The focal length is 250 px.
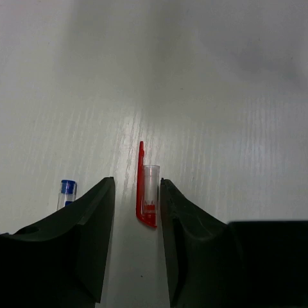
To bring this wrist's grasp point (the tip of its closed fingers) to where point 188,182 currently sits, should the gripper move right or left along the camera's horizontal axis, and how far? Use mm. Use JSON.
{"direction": "right", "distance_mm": 32}

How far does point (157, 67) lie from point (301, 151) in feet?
0.356

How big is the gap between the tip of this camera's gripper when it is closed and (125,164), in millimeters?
15

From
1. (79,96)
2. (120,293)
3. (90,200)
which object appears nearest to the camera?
(90,200)

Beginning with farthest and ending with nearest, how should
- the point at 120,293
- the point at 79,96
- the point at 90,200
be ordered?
the point at 79,96, the point at 120,293, the point at 90,200

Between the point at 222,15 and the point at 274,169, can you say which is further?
the point at 222,15

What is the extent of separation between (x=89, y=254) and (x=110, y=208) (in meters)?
0.049

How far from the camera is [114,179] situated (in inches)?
5.97

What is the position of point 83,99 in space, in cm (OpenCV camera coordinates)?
(-4.5, -3.5, 16.1)

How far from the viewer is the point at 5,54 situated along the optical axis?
164 millimetres

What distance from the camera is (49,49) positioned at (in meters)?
0.167

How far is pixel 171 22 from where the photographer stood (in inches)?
6.92

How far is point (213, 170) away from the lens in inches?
6.15

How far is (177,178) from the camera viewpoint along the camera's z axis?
0.505 ft

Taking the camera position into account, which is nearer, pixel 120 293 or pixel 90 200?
pixel 90 200

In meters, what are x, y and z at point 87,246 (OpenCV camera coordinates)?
(-0.023, 0.032, 0.086)

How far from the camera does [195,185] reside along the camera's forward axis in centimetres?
15.4

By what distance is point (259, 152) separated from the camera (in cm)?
16.0

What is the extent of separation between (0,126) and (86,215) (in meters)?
0.105

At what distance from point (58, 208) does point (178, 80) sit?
4.32 inches

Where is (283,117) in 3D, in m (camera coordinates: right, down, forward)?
(0.085, -0.024, 0.166)

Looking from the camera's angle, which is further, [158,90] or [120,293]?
[158,90]

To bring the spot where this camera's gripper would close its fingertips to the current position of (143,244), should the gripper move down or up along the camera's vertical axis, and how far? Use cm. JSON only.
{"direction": "down", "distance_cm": 3.4}

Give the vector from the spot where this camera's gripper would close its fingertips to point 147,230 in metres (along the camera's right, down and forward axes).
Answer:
(0.007, 0.026, -0.002)

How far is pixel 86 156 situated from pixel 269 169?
114 millimetres

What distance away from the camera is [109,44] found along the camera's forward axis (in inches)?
6.68

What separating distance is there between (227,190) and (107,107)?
0.299 feet
